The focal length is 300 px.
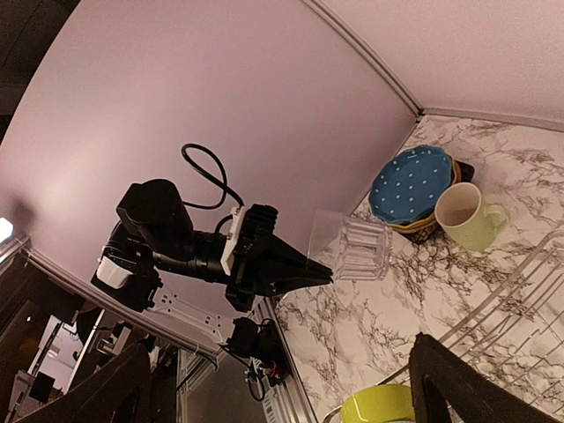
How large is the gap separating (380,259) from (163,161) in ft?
1.960

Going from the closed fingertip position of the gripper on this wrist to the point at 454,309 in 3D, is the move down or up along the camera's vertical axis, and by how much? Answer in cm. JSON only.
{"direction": "down", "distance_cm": 10.8}

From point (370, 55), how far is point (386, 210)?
1.489ft

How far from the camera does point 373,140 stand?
0.839 m

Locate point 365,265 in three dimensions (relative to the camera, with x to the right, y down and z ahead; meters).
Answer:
(0.100, 0.062, 0.323)

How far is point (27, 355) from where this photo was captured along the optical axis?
2916mm

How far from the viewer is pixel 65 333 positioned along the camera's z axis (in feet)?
10.609

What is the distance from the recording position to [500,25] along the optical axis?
1.103 ft

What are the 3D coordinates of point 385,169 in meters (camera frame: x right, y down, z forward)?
(0.250, -0.090, 0.654)

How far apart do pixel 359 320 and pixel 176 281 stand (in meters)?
0.538

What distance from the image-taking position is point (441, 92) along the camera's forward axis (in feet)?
2.176

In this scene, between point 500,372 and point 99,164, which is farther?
point 99,164

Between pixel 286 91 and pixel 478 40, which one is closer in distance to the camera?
pixel 478 40

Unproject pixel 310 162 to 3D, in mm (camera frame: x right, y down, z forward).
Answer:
(97, -127, 818)

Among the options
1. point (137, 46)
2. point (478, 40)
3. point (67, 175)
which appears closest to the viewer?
point (478, 40)

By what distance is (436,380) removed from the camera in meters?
0.074

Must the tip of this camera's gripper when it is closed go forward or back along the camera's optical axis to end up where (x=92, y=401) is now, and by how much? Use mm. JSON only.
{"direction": "back", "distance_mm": 37}

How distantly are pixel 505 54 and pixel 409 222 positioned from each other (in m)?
0.370

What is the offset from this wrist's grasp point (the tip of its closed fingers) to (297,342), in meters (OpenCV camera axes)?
(0.051, 0.262, 0.576)

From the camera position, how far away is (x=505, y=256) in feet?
1.233

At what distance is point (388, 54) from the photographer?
69.4 cm

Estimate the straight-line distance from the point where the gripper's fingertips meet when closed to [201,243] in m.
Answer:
0.246

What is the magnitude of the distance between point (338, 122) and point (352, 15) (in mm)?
298

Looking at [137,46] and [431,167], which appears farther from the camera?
[137,46]

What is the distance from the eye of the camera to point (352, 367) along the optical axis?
0.503 m

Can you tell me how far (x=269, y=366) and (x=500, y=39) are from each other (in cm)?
82.9

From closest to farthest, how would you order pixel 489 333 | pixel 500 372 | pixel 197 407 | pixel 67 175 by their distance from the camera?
1. pixel 500 372
2. pixel 489 333
3. pixel 67 175
4. pixel 197 407
